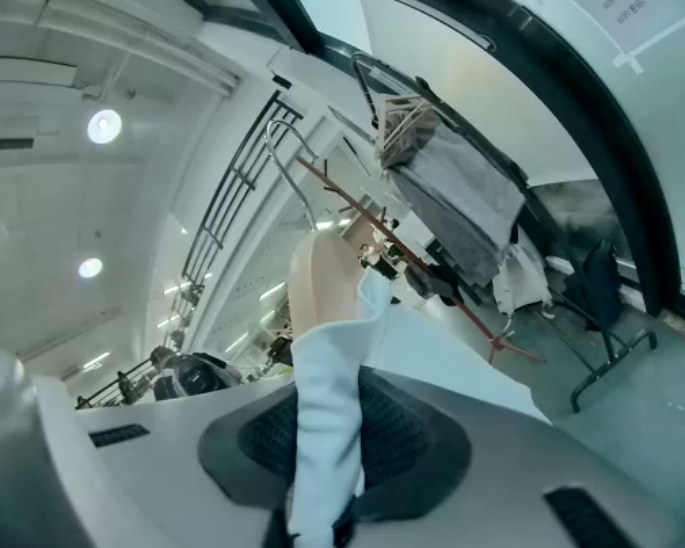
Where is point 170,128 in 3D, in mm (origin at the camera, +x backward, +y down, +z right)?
(-2586, -2654, -3182)

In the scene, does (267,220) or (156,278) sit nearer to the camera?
(267,220)

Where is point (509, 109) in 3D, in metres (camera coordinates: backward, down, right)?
(-0.644, -0.778, 0.799)

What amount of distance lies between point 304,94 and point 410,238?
1.97 m

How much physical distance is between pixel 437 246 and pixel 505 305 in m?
0.73

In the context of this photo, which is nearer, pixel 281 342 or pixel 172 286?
pixel 281 342

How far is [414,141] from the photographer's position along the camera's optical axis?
0.76 metres

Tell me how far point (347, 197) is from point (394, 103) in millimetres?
495

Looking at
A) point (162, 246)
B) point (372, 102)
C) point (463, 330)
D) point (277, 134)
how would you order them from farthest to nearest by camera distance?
point (162, 246) → point (277, 134) → point (463, 330) → point (372, 102)

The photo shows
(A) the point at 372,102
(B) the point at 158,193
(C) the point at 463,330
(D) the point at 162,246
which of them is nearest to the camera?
(A) the point at 372,102

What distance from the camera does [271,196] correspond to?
9.181 feet

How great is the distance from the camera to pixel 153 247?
3.98 meters

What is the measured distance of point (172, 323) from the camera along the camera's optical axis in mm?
4787

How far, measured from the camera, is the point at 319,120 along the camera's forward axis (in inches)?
89.85

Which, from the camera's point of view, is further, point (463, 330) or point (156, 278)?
point (156, 278)

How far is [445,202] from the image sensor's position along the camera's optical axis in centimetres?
76.8

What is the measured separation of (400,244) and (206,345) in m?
5.47

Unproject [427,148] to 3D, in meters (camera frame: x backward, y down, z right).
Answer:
(-0.803, -0.570, 0.391)

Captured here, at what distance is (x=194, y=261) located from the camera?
3.89 metres

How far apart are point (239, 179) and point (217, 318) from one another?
2862mm

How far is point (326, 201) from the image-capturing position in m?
4.63

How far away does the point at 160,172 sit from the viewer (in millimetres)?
3023

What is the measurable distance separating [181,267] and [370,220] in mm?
5046
